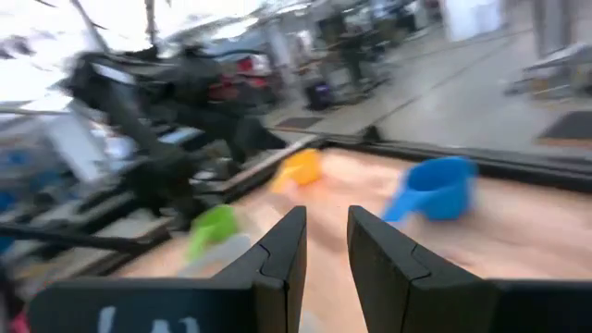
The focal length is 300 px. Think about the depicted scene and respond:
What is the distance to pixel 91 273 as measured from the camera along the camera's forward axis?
621 millimetres

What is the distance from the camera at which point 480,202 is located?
1.206 ft

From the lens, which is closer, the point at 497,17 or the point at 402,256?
the point at 402,256

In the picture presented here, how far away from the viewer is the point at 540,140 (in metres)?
2.042

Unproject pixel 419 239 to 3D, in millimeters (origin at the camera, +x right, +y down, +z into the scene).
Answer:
(138, 82, 352)

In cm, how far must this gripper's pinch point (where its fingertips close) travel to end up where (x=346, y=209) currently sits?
37.7

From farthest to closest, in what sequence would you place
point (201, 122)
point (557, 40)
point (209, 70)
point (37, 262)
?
point (557, 40), point (37, 262), point (201, 122), point (209, 70)

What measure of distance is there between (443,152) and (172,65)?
18.30 inches

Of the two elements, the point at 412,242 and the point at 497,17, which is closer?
the point at 412,242

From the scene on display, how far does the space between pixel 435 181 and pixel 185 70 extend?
398 mm

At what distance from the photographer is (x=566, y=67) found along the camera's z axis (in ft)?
9.099

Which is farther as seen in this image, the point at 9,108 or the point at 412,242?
the point at 9,108

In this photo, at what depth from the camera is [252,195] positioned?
2.310 feet

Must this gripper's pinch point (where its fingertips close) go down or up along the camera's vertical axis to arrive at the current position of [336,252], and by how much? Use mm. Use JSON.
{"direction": "down", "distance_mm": 90}

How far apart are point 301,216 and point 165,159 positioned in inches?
23.68

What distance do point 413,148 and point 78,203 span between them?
1103mm

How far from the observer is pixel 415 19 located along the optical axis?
3921 millimetres

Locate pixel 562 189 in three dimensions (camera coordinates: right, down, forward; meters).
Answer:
(0.291, 0.022, 0.330)

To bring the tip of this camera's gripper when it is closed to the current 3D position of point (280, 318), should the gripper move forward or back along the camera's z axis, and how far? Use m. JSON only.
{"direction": "back", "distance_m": 0.053}

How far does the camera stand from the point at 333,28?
4.240 metres

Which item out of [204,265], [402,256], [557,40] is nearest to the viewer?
[402,256]

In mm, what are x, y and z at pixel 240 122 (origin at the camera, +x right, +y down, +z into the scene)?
(-101, -77, 486)

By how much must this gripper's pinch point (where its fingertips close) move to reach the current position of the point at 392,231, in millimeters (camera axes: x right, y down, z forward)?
(14, -1, -27)

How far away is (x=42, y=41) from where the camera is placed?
357.7 centimetres

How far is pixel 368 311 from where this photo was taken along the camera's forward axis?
83 millimetres

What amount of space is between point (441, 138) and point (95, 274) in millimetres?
2689

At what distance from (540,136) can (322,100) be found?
3052 millimetres
